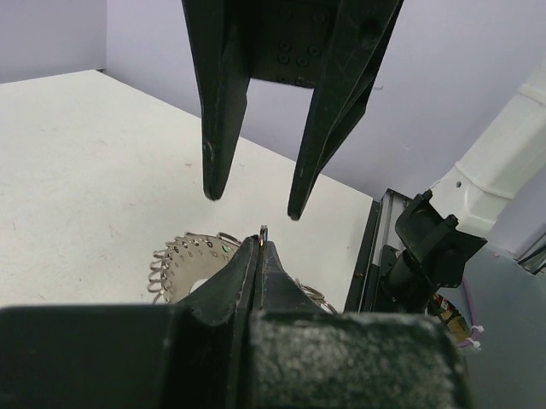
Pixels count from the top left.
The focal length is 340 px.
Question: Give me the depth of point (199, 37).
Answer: The camera is 12.8 centimeters from point (199, 37).

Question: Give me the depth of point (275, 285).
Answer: The camera is 9.2 centimeters from point (275, 285).

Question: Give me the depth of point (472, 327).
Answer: The camera is 45.5 centimeters from point (472, 327).

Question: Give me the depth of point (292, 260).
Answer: The camera is 46.2 centimeters from point (292, 260).

